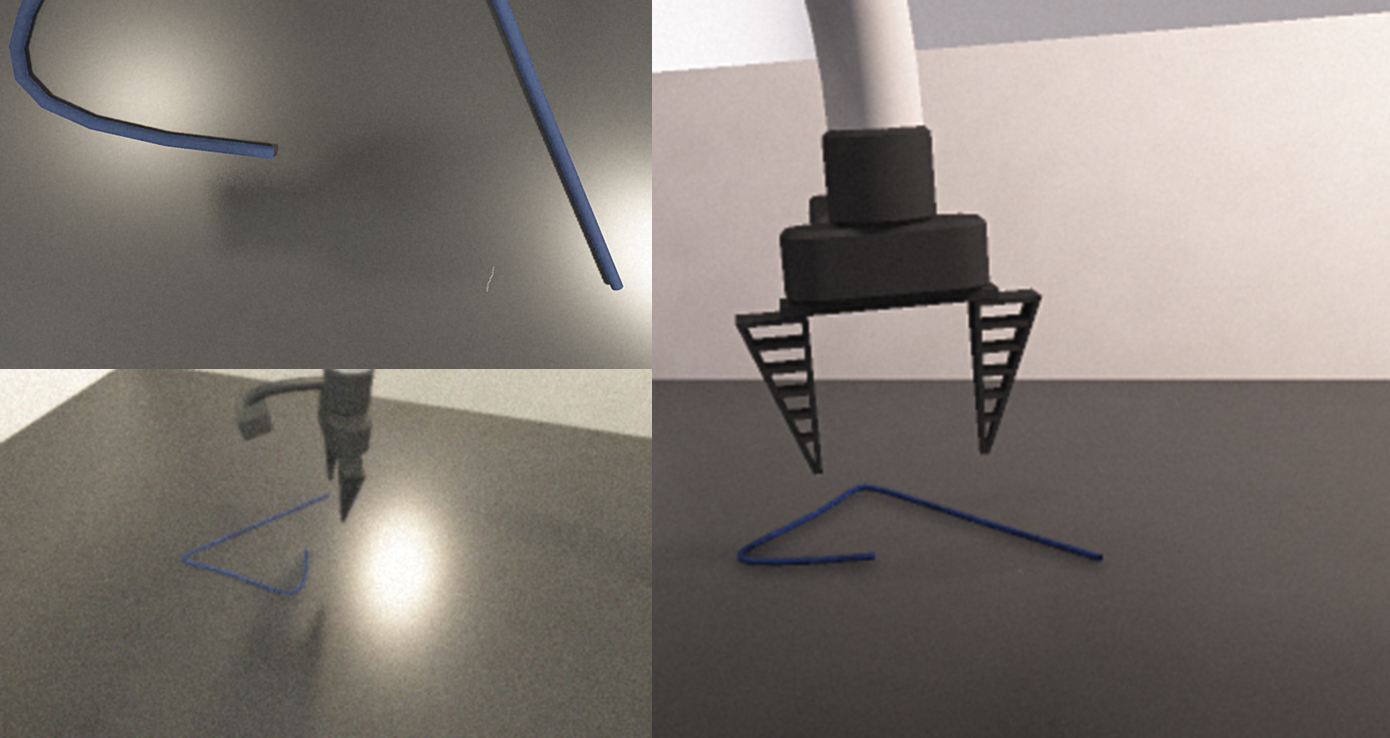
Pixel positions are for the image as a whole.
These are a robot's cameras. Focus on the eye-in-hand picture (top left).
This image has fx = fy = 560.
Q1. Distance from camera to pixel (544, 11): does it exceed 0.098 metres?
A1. yep

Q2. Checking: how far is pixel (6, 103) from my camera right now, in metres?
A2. 0.167 metres

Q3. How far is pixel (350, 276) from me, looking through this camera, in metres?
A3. 0.188 metres

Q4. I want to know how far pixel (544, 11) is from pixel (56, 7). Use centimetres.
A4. 13.9 centimetres

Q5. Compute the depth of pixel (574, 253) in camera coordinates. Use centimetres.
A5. 18.7 centimetres

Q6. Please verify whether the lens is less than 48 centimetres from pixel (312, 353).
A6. yep

